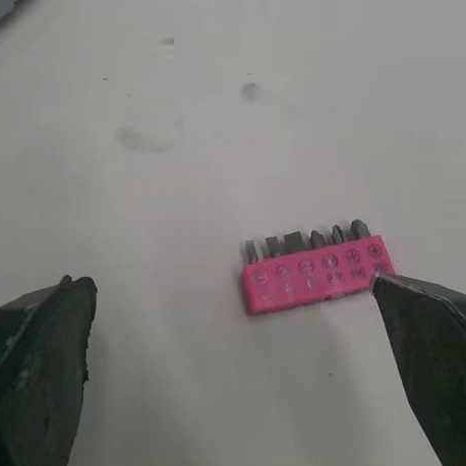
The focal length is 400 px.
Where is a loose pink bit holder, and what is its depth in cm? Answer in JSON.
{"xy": [312, 274], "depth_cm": 13.5}
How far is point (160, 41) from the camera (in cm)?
19.0
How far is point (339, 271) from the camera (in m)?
0.135
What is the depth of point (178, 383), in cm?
12.5
